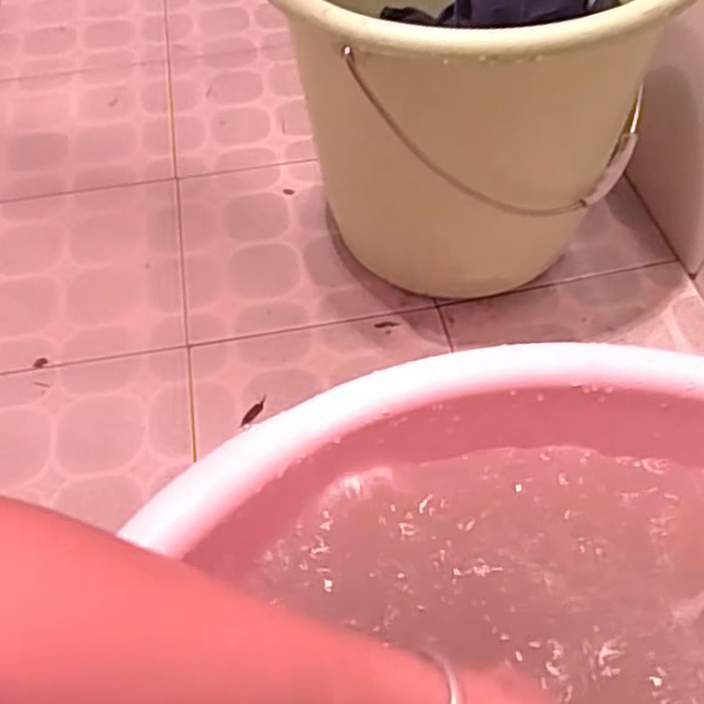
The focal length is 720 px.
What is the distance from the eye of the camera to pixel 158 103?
901mm

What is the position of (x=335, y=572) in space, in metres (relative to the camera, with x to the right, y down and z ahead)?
(-0.010, 0.122, 0.396)

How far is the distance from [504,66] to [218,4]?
767 millimetres

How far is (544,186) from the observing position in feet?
1.841

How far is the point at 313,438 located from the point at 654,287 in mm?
451

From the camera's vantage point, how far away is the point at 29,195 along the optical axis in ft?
2.650

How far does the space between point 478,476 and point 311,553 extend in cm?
10.8

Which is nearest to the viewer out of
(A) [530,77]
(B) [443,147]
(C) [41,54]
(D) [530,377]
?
(D) [530,377]

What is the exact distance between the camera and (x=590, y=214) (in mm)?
760

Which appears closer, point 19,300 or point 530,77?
point 530,77

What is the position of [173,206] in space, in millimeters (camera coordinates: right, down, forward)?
(-200, -163, 799)

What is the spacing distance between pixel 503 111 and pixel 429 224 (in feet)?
0.952

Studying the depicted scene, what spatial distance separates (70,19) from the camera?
1013 mm

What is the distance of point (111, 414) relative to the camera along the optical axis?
2.106 ft

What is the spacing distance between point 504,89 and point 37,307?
0.502 meters

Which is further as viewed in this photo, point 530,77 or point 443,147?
point 443,147

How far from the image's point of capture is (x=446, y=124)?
19.94 inches

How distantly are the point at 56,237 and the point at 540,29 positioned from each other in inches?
21.73

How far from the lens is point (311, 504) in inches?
15.91

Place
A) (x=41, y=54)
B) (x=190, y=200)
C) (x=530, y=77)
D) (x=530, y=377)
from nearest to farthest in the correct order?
(x=530, y=377) < (x=530, y=77) < (x=190, y=200) < (x=41, y=54)

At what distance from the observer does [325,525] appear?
0.403 metres

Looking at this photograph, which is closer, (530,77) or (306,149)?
(530,77)

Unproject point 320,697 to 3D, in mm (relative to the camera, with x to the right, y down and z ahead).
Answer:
(-13, 143, 298)
